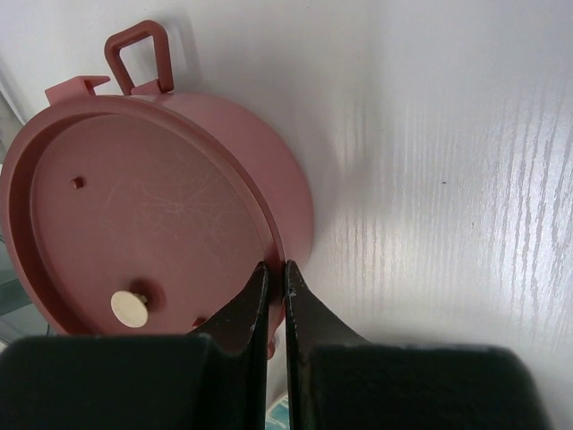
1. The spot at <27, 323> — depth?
Close to 33.6 centimeters.
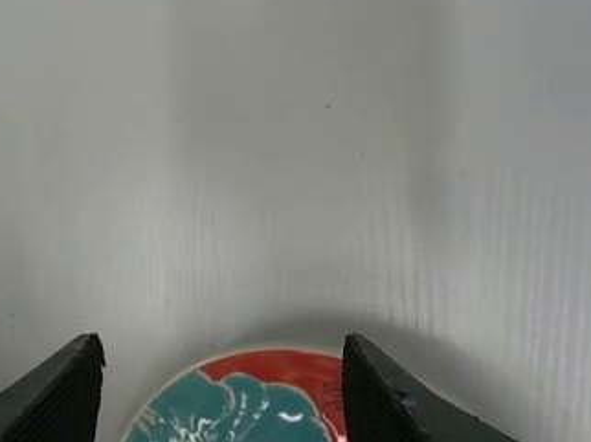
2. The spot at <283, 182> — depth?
Close to 31.7 centimeters.
